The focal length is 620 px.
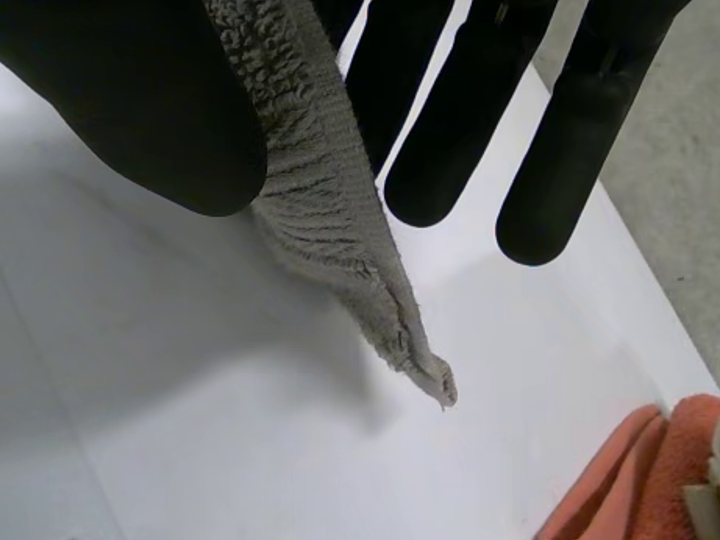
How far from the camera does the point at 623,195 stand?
576 mm

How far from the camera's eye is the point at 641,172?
561 mm

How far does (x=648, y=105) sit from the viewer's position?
542 mm

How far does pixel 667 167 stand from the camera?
0.546 meters

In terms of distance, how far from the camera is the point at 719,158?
52.1 cm
